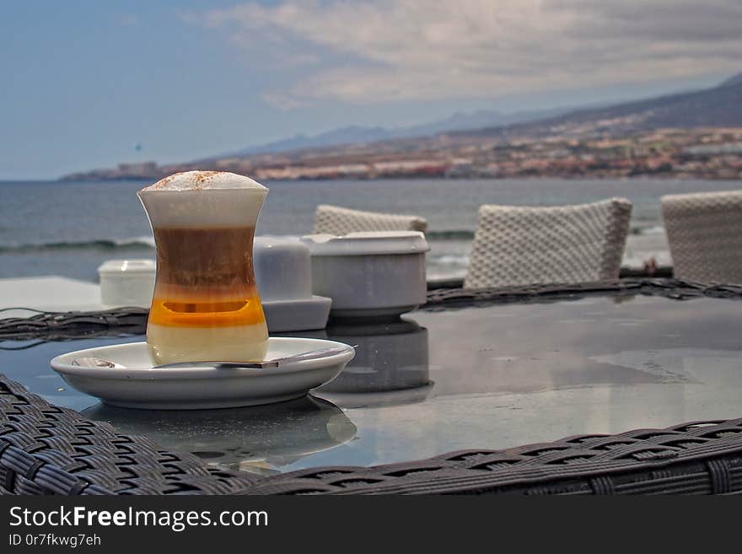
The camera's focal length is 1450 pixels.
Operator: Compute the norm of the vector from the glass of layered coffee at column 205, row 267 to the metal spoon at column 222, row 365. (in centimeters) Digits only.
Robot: 5.9
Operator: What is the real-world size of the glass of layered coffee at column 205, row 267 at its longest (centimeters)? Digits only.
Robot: 9.5
